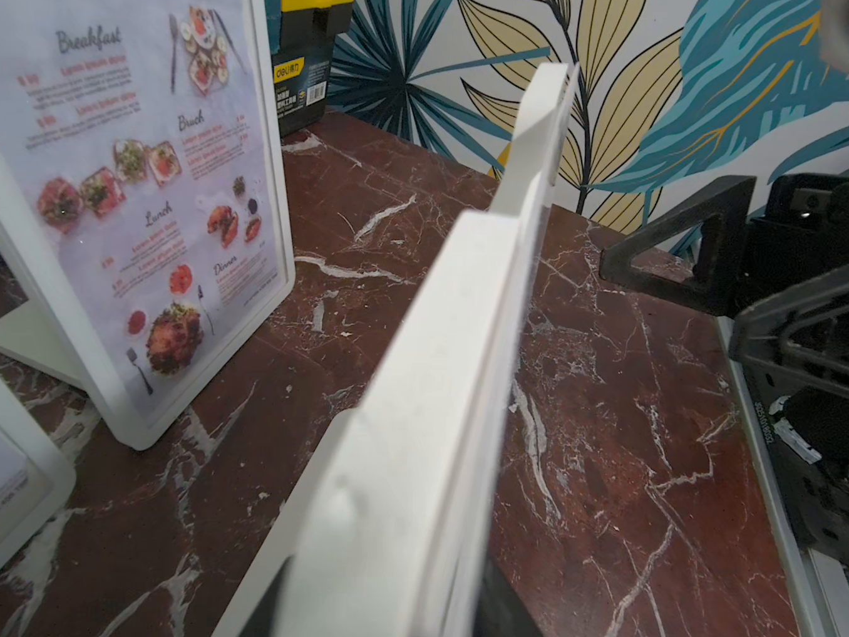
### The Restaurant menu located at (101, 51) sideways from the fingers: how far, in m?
My estimate is 0.110 m left.

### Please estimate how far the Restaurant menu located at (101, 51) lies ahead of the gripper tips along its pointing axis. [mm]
127 mm forward.

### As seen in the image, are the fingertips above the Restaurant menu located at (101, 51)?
No.

